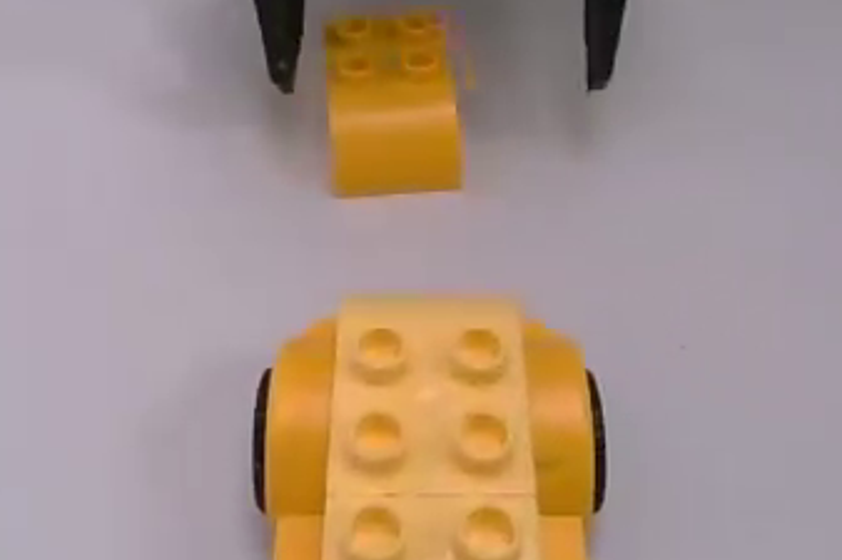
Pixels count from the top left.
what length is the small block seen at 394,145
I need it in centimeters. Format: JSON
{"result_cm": 5}
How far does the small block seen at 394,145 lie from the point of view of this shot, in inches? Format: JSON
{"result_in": 9}
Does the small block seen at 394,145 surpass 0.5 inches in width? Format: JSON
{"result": true}
